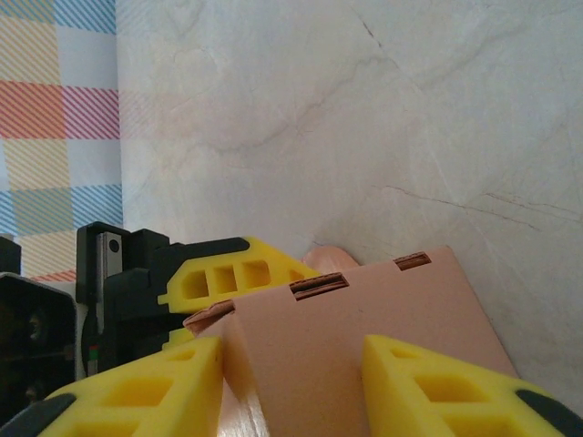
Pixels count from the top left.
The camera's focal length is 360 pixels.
depth check: the paper box seen at (364,305) vs the spot at (86,95), which is farther
The spot at (86,95) is further.
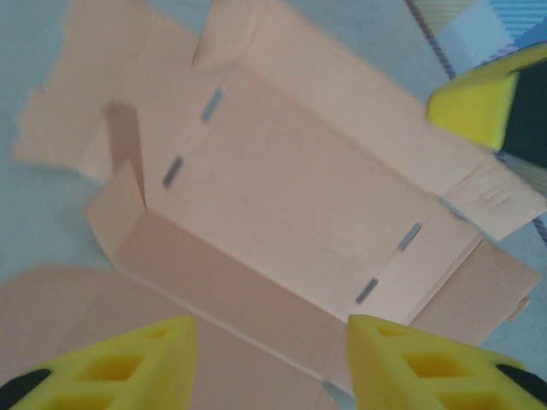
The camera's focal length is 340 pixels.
depth check: the spot at (477,126) vs the paper box seen at (291,197), which is farther
The paper box seen at (291,197) is further.
